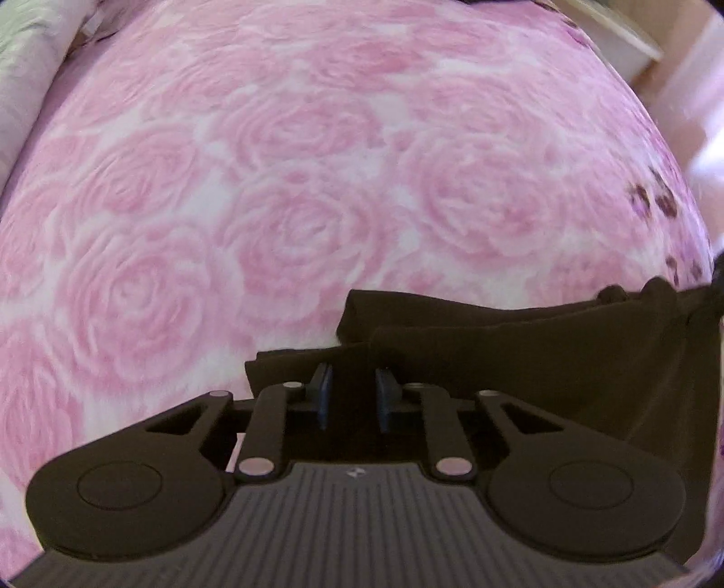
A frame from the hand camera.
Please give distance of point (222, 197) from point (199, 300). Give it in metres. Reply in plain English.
Best guess: 0.072 metres.
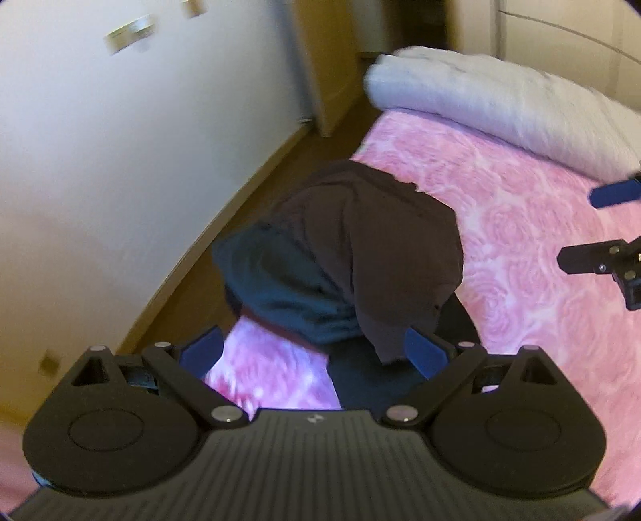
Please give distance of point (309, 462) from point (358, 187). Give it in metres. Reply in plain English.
Best guess: 0.465 metres.
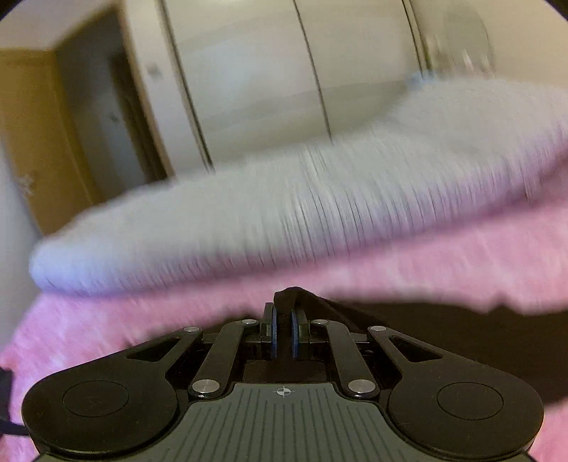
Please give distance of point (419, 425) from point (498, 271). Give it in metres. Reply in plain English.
Best guess: 0.359 metres.
